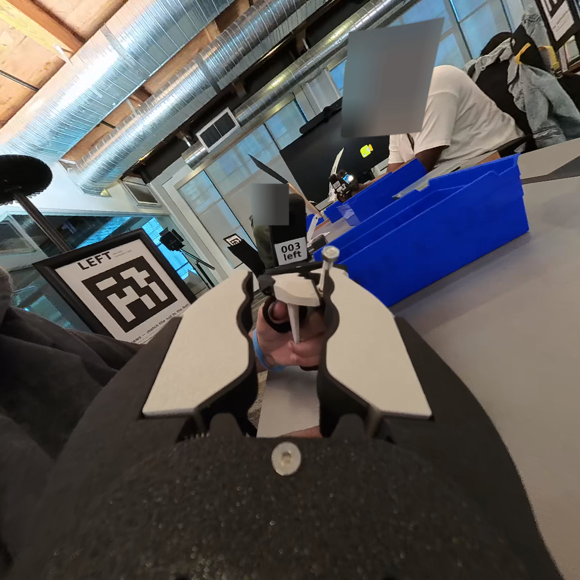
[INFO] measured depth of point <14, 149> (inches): 90.4
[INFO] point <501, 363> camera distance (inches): 7.8
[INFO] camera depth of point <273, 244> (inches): 11.7
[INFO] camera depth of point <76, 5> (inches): 81.6
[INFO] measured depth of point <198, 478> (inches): 1.8
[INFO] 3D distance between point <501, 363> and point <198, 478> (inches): 9.5
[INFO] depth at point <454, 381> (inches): 2.7
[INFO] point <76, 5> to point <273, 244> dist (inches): 136.4
